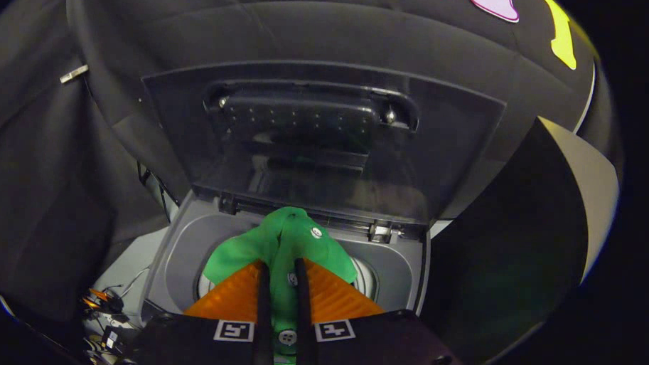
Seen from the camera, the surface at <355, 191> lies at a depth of 27 centimeters.
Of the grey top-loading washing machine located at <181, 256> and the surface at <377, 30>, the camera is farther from the surface at <377, 30>.
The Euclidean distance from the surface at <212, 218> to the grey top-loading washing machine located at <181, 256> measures 9 centimeters.
